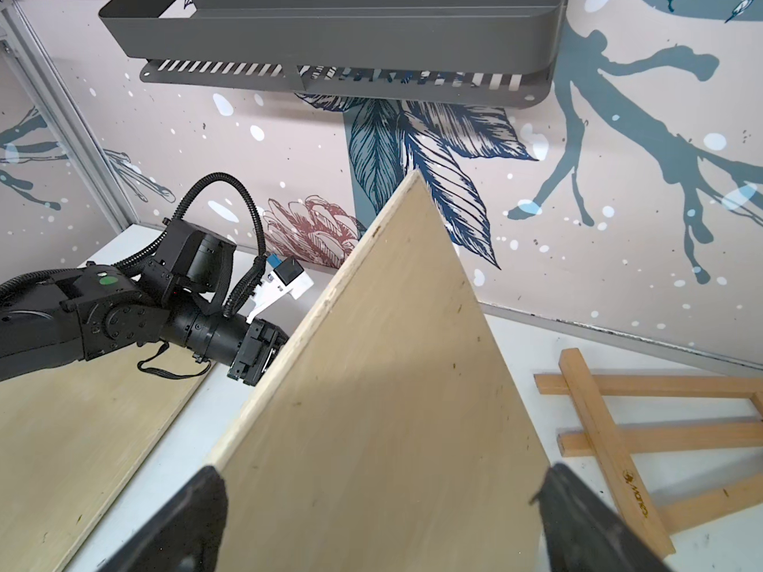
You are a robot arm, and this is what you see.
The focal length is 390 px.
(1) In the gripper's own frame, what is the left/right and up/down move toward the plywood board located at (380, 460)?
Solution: left 2 millimetres, down 65 millimetres
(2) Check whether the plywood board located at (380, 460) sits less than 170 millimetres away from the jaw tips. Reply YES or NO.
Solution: YES
